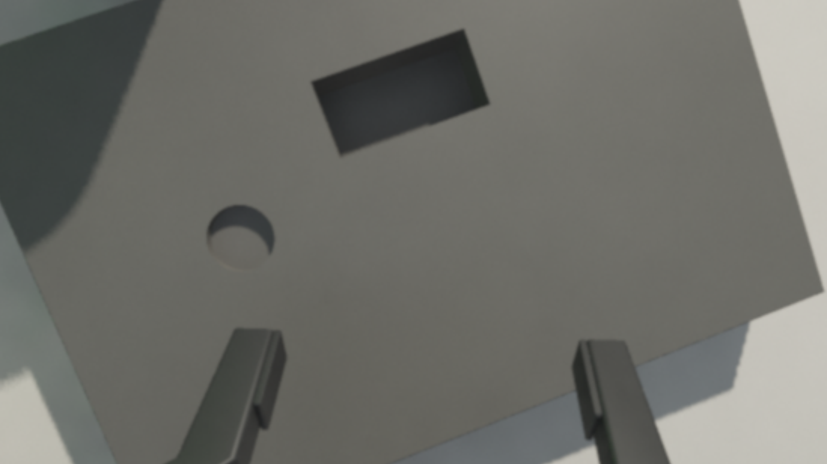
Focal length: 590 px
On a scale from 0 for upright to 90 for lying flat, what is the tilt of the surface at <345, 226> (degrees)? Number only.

90

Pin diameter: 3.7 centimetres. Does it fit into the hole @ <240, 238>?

Nope

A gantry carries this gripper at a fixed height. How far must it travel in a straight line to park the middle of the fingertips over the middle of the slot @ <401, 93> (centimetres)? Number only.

6.0

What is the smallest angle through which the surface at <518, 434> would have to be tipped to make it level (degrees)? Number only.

0

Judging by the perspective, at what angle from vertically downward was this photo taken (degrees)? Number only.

3

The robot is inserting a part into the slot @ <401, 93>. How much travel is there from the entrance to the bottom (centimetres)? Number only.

1.8

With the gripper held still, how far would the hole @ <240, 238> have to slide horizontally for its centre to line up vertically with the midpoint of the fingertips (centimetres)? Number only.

5.1

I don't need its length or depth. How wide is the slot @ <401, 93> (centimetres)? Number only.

2.1

